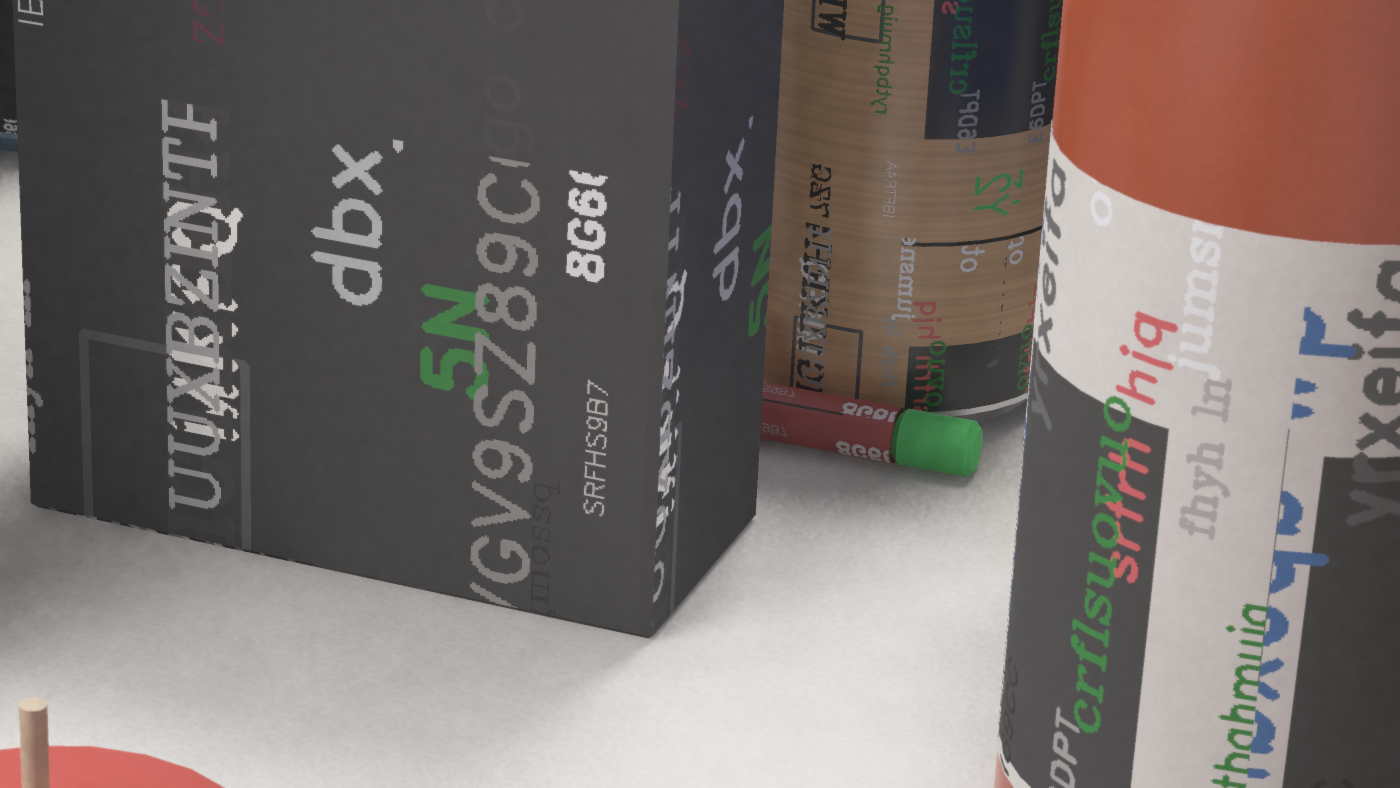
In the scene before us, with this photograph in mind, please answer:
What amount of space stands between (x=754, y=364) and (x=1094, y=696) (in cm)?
11.3

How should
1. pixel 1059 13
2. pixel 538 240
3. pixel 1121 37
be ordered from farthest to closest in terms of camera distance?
1. pixel 1059 13
2. pixel 538 240
3. pixel 1121 37

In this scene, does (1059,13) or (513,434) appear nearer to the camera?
(513,434)

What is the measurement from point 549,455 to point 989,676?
0.214ft

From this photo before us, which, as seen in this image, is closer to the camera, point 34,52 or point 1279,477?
point 1279,477

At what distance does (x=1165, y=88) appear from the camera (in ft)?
1.21

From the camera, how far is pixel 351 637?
0.47 metres

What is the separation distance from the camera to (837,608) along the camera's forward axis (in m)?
0.49

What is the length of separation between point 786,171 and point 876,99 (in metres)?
0.02

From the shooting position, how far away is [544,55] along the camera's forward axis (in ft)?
1.48

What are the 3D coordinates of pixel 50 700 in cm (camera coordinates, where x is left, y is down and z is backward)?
(8.3, 3.9, -45.6)

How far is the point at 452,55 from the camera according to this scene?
45.5cm

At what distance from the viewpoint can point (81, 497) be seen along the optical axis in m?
0.50

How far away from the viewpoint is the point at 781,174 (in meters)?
0.53

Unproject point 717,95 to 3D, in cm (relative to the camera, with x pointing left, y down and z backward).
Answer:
(-0.2, -3.9, -46.2)

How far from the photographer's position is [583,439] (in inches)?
18.48

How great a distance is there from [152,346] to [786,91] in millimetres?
103

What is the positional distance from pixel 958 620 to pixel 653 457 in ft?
0.17

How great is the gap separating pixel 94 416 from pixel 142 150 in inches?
1.64

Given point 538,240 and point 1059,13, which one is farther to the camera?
point 1059,13

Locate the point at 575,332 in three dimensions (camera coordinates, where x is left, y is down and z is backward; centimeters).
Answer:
(1.6, -0.8, -46.4)

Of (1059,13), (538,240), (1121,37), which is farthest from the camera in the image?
(1059,13)

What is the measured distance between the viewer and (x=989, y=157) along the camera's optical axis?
523 millimetres
